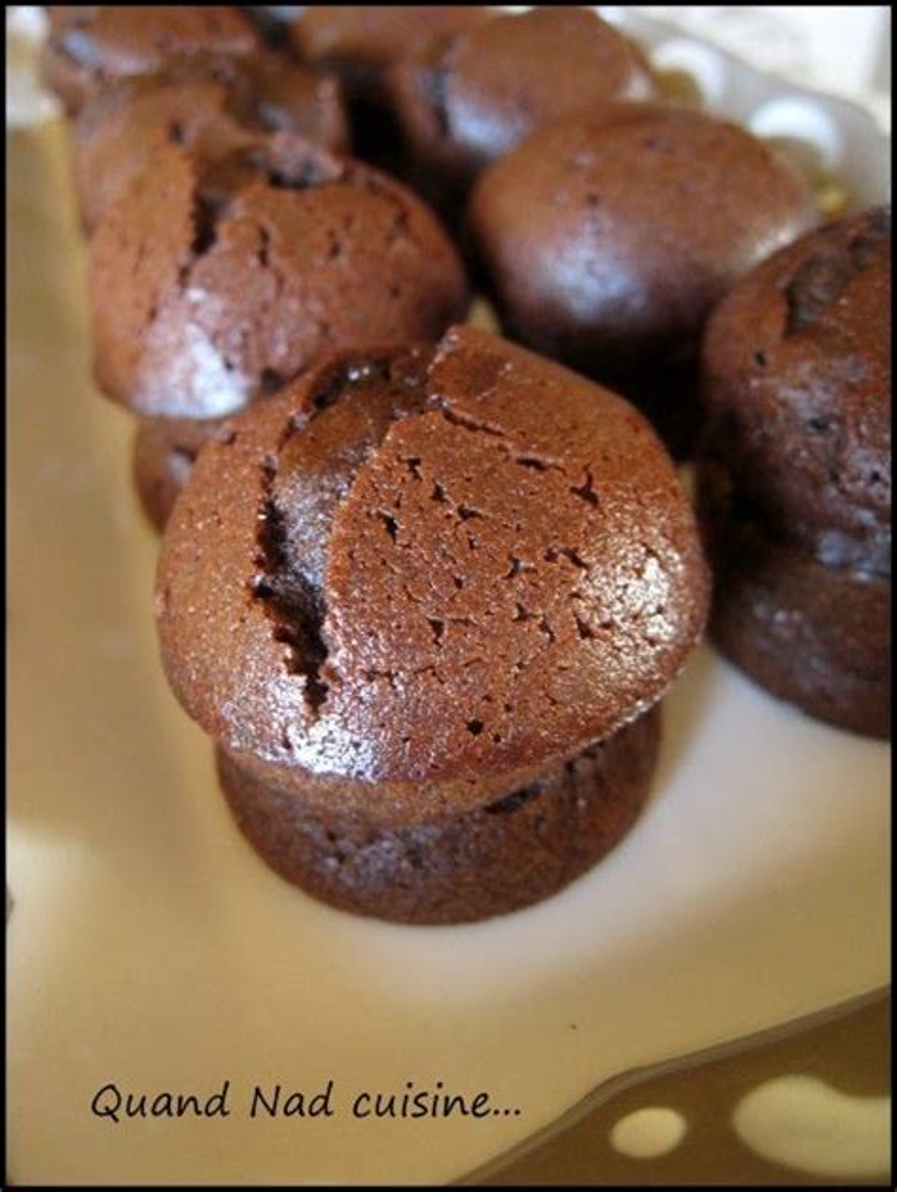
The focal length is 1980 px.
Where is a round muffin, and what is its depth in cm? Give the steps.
Pixel: (426, 578)
Opposite edges: (161, 646), (691, 513)
Apparent span = √((691 - 161)² + (646 - 513)²) = 546 px
Actual span ≈ 5.0 cm
Depth = focal length · actual span / apparent span = 1980 · 5.0 / 546 = 18.1 cm
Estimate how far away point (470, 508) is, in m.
0.180
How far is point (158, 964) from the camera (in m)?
0.197
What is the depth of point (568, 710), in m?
0.179
